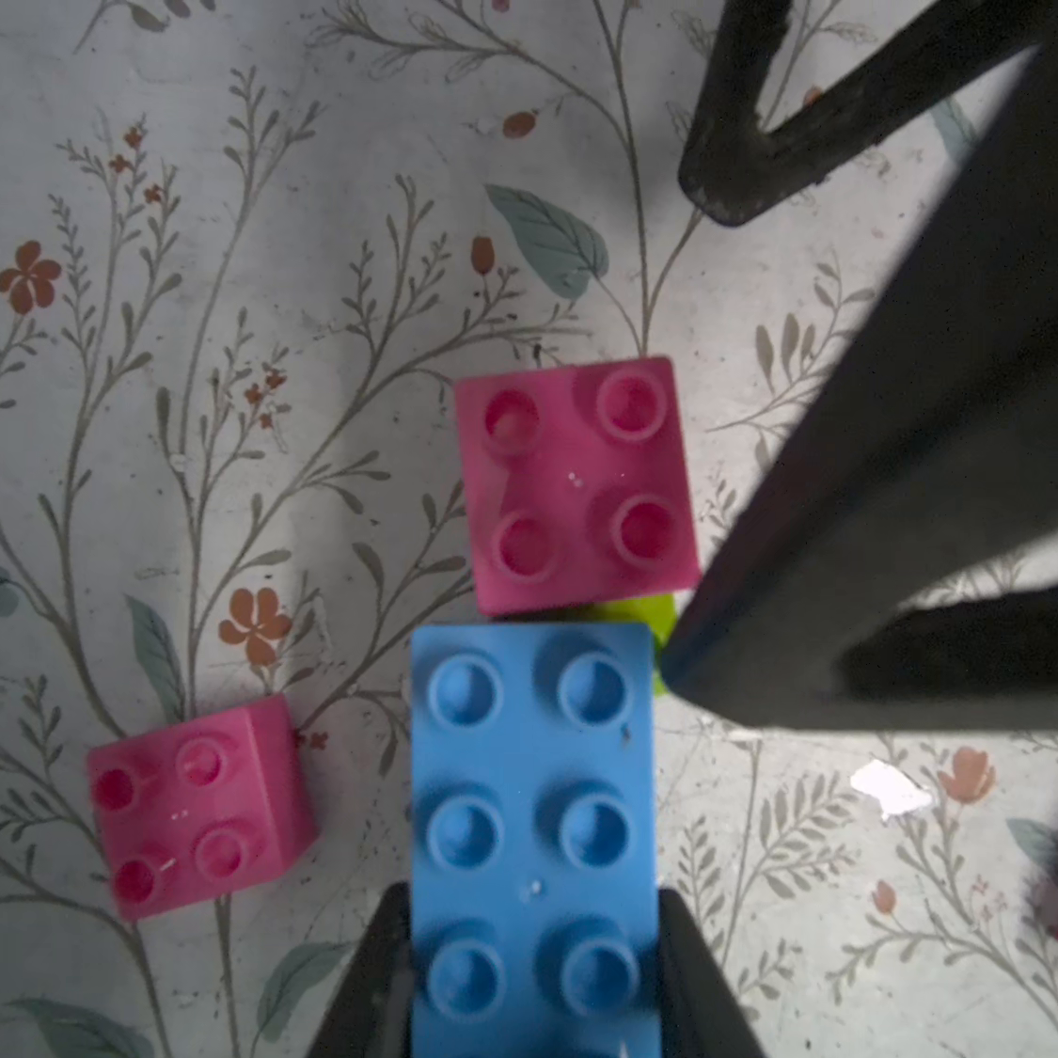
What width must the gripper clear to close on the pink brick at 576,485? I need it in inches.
About 1.2 inches.

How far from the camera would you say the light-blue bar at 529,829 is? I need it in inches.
About 3.2 inches.

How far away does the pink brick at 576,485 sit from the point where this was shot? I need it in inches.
About 3.4 inches.

